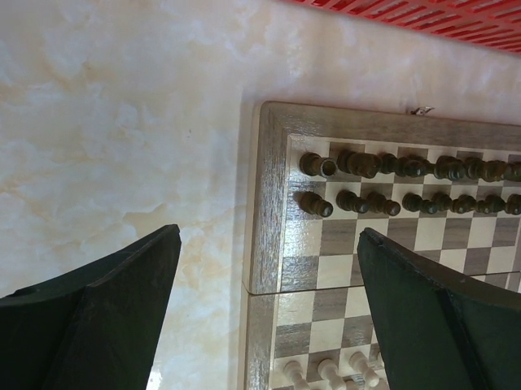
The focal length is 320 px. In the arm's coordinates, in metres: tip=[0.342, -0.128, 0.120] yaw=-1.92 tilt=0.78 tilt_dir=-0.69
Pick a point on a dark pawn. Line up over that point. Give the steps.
Dark pawn: at (312, 202)
Spot straight below the gripper: (226, 201)
Error right in the picture ≈ 0.056 m
Error up in the picture ≈ 0.002 m
Picture right, in the arm's axes = (cos(yaw), sin(yaw)) = (cos(-1.92), sin(-1.92)) = (-0.342, -0.940)
Picture up, in the arm's axes = (-sin(yaw), cos(yaw)) = (0.940, -0.342)
Move = error right × picture right + error up × picture up = 0.056 × (-0.342, -0.940) + 0.002 × (0.940, -0.342) = (-0.017, -0.053) m
Target = tip + move = (0.342, -0.128) + (-0.017, -0.053) = (0.325, -0.181) m
Distance to move = √((-0.017)² + (-0.053)²) = 0.056 m
Already lined up (within 0.02 m)? 0.056 ≥ 0.02, so no
